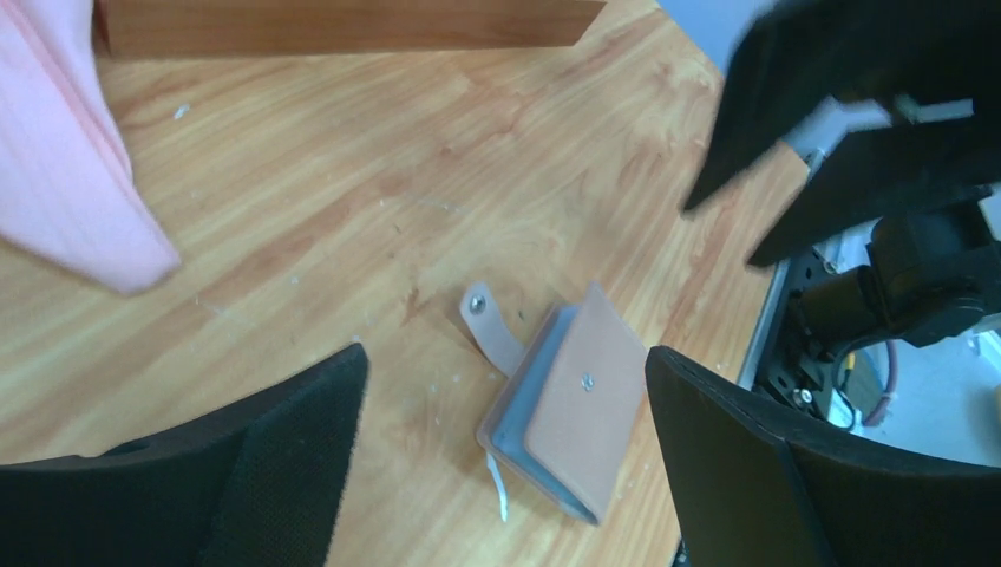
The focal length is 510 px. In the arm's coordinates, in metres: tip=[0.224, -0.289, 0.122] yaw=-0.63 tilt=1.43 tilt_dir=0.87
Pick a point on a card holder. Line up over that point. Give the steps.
Card holder: pixel (554, 431)
Where the gripper would land: (394, 437)
Offset right in the picture ≈ 0.067 m
Offset up in the picture ≈ 0.005 m
Picture right, in the arm's axes = (cos(yaw), sin(yaw)) = (cos(-0.63), sin(-0.63)) = (0.808, -0.589)
Picture up, in the arm's axes = (-sin(yaw), cos(yaw)) = (0.589, 0.808)
Move = offset right * picture right + offset up * picture up = 0.067 * (0.808, -0.589) + 0.005 * (0.589, 0.808) = (0.057, -0.035) m
Target = tip + move = (0.224, -0.289) + (0.057, -0.035) = (0.281, -0.324) m
Distance to move = sqrt(0.057^2 + (-0.035)^2) = 0.067 m
Lined up before moving (within 0.02 m)? 0.067 >= 0.02, so no
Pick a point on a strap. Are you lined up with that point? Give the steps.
Strap: pixel (502, 347)
Where the gripper would land: (394, 437)
Offset right in the picture ≈ 0.052 m
Offset up in the picture ≈ 0.056 m
Picture right, in the arm's axes = (cos(yaw), sin(yaw)) = (cos(-0.63), sin(-0.63)) = (0.808, -0.589)
Picture up, in the arm's axes = (-sin(yaw), cos(yaw)) = (0.589, 0.808)
Move = offset right * picture right + offset up * picture up = 0.052 * (0.808, -0.589) + 0.056 * (0.589, 0.808) = (0.075, 0.015) m
Target = tip + move = (0.224, -0.289) + (0.075, 0.015) = (0.299, -0.274) m
Distance to move = sqrt(0.075^2 + 0.015^2) = 0.076 m
Lined up (within 0.02 m)? 0.076 >= 0.02, so no
